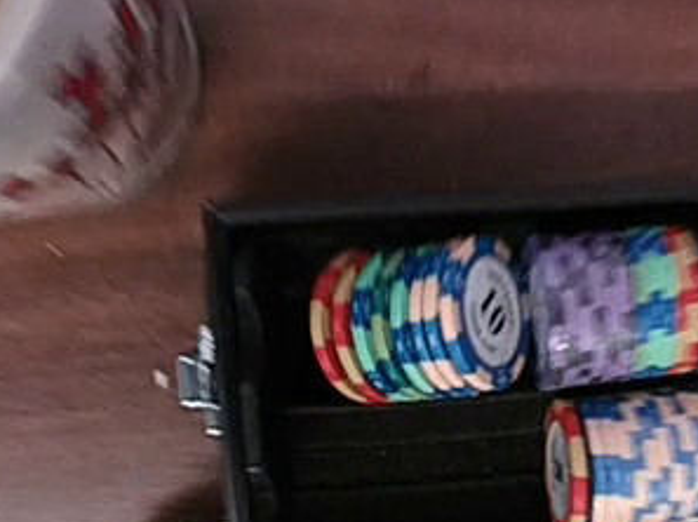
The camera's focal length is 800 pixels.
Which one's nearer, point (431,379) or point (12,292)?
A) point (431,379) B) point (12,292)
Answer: A) point (431,379)
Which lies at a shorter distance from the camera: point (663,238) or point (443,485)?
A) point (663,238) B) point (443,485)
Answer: A) point (663,238)
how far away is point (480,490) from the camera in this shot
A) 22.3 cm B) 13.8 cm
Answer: A) 22.3 cm
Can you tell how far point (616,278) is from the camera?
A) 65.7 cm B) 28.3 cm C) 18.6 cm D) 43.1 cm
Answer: C) 18.6 cm
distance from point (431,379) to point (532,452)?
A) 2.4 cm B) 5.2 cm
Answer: B) 5.2 cm
